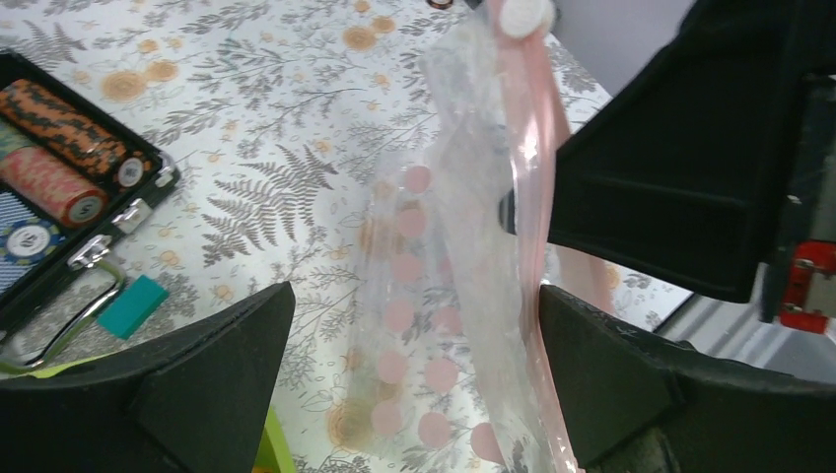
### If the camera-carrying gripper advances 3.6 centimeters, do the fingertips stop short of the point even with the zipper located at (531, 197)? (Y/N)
N

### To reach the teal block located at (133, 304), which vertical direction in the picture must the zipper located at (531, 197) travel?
down

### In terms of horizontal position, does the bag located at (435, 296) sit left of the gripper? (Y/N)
N

